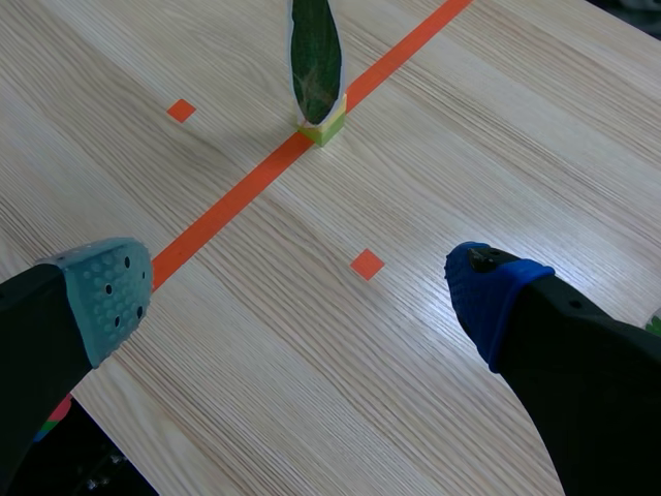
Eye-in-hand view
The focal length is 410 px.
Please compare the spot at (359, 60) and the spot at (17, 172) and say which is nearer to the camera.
The closer one is the spot at (17, 172).
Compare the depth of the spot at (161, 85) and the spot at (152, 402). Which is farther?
The spot at (161, 85) is more distant.
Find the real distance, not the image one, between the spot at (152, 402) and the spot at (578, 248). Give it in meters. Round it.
I get 0.35m.
